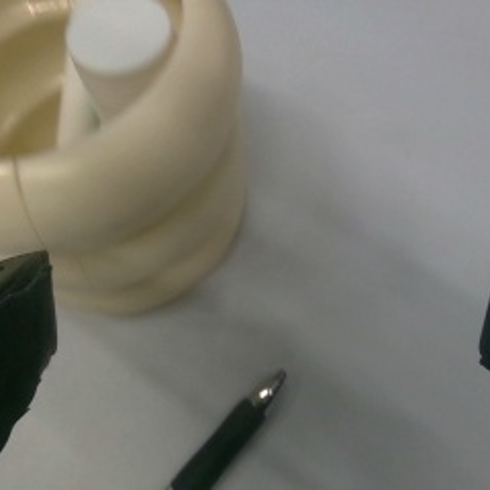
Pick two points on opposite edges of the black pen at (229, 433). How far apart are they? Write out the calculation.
True size ≈ 1.1 cm
Opposite edges: (218, 424), (243, 446)
Size in pixels = √((243 − 218)² + (446 − 424)²) = 33 px
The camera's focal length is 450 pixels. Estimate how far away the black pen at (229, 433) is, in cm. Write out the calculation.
Depth = focal length × true size / size in pixels = 450 × 1.1 / 33 = 15.0 cm
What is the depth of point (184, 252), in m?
0.140
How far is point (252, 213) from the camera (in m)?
0.193
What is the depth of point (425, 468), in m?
0.154
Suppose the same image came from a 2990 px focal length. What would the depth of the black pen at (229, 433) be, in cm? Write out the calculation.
Depth = focal length × true size / size in pixels = 2990 × 1.1 / 33 = 99.7 cm
